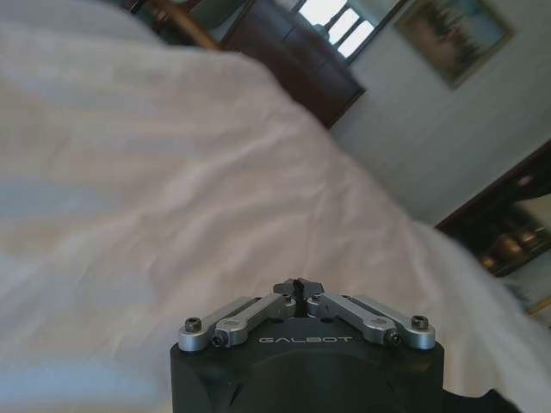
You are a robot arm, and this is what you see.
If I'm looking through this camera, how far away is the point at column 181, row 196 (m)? 0.397
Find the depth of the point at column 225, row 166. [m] 0.528
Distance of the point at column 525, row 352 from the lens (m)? 0.831
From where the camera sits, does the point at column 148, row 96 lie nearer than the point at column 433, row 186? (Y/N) Y
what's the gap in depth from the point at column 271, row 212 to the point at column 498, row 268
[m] 1.669
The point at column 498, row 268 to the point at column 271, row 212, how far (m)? 2.243
